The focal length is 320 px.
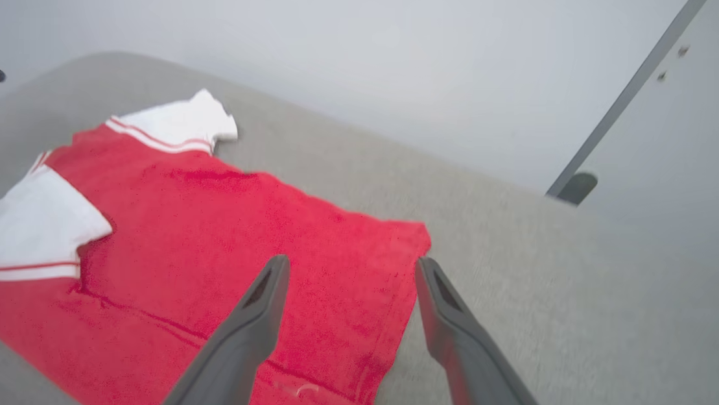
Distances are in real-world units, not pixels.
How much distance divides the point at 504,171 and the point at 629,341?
1.235 feet

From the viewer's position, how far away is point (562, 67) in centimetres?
44.6

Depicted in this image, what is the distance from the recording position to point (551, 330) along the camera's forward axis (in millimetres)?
262

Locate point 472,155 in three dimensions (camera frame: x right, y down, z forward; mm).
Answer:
(209, -86, 597)

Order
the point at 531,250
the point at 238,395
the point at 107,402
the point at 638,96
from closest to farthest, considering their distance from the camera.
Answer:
the point at 238,395, the point at 107,402, the point at 531,250, the point at 638,96

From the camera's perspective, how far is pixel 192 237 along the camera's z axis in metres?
0.29

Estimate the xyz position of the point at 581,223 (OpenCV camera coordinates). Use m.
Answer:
(0.242, 0.023, 0.352)

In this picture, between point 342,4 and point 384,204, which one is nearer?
point 384,204

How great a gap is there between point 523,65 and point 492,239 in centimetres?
29.6

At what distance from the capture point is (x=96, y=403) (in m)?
0.21

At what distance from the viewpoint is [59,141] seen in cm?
36.7

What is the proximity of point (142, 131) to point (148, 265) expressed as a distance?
191mm

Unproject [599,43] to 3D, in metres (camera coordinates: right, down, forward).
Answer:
(0.307, -0.204, 0.411)

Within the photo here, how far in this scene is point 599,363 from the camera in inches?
9.79

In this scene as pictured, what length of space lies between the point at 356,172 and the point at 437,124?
28.0 cm

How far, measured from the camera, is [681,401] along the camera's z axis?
0.24 meters

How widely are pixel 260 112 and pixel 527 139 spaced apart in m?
0.43

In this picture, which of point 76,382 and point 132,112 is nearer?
point 76,382

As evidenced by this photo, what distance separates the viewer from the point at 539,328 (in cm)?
26.2

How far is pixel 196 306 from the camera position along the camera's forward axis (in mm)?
248

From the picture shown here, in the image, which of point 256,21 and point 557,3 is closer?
point 557,3

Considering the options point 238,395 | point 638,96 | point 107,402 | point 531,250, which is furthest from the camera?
point 638,96

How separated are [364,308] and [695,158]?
59.7cm
